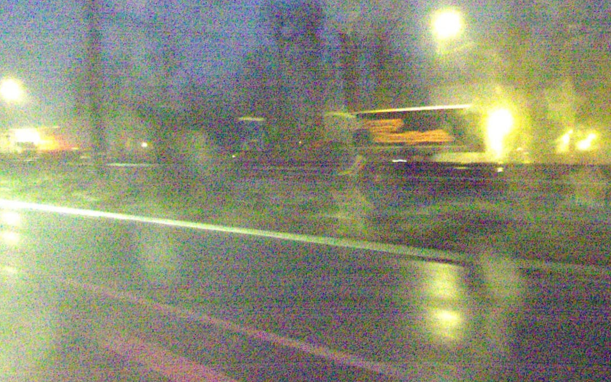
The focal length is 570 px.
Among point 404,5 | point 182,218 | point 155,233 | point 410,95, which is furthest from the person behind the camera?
point 410,95

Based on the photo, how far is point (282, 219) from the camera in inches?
460

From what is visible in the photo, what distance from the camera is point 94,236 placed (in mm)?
11531

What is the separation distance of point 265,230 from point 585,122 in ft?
111

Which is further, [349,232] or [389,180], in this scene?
[389,180]

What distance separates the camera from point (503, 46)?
39.6 m

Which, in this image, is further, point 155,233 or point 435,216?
point 155,233

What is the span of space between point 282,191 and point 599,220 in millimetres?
8642

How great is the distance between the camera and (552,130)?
4716cm

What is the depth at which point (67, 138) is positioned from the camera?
2847 inches

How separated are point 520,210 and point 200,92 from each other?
69.3m

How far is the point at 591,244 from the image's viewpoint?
7449 mm

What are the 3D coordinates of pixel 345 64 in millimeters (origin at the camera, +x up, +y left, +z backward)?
(11708, -3891, -54032)

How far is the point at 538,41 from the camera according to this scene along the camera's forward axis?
48812 mm

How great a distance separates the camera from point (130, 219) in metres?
13.6

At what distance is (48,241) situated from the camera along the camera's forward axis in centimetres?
1078

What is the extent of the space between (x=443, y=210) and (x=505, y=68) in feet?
144

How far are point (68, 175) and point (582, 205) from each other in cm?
2174

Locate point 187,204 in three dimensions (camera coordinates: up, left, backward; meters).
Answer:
(-0.29, 2.77, -14.31)

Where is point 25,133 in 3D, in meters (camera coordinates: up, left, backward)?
(7.87, 37.63, -84.17)

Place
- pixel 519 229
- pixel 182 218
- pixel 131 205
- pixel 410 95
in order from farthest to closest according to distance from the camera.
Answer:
pixel 410 95
pixel 131 205
pixel 182 218
pixel 519 229

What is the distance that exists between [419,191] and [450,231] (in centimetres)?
437

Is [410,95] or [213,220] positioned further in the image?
[410,95]
